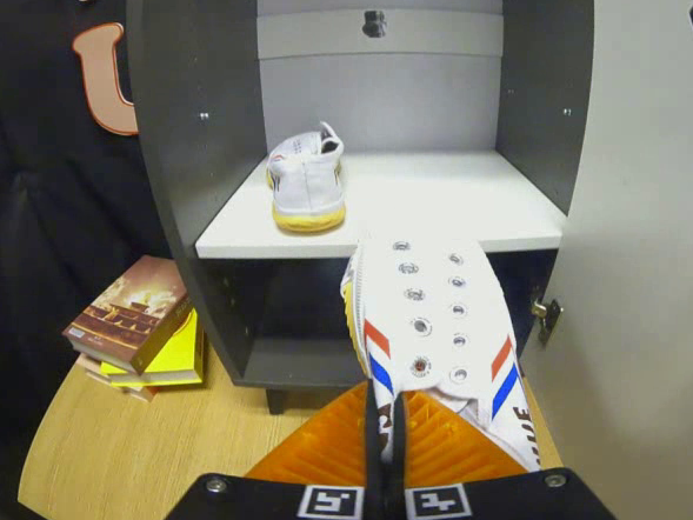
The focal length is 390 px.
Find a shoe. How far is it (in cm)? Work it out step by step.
Pixel: (306, 185)
Edges: (267, 178), (340, 177)
Apparent size = sqrt((340 - 267)**2 + (178 - 177)**2) = 73 px
Physical size ~ 6.2 cm
Depth = focal length * physical size / apparent size = 390 * 6.2 / 73 = 33.1 cm
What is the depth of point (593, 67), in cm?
26.3
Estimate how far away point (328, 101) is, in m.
0.512
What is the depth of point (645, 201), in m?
0.223
